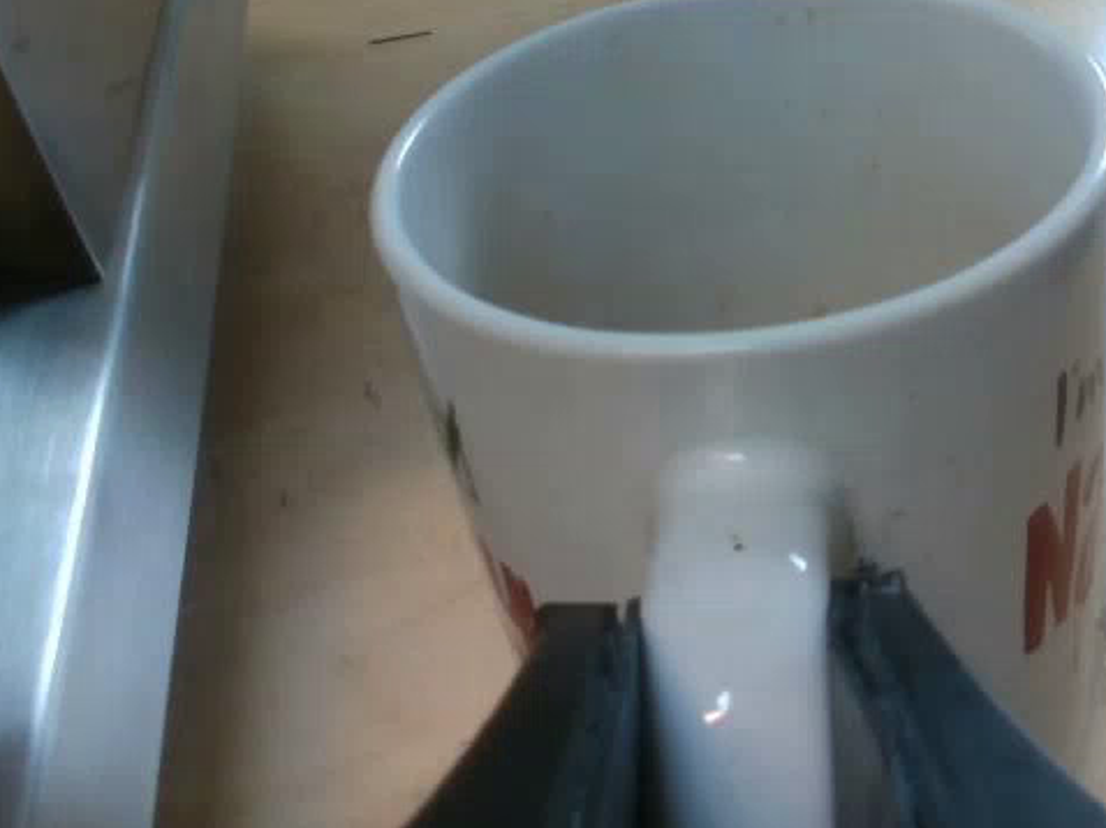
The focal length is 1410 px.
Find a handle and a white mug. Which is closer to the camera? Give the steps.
Handle: pixel (750, 537), depth ≈ 11.9 cm
White mug: pixel (750, 253), depth ≈ 20.1 cm
Compare the depths: 11.9 < 20.1
Closer: handle
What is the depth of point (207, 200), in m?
0.272
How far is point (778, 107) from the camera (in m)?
0.188
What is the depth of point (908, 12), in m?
0.178
